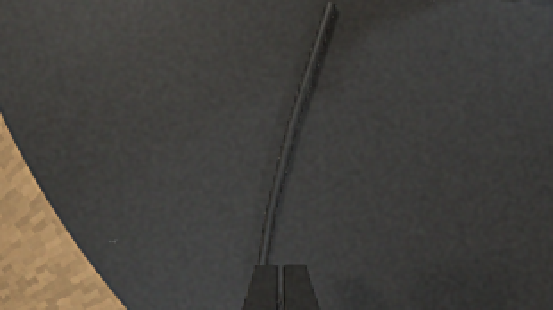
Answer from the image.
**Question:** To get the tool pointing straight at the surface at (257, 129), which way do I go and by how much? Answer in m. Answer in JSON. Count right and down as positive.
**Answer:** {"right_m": -0.01, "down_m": -0.05}

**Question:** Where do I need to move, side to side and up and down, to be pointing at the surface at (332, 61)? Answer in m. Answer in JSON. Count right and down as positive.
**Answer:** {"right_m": 0.03, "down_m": -0.08}

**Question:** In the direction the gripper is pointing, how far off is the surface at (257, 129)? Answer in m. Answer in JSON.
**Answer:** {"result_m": 0.08}

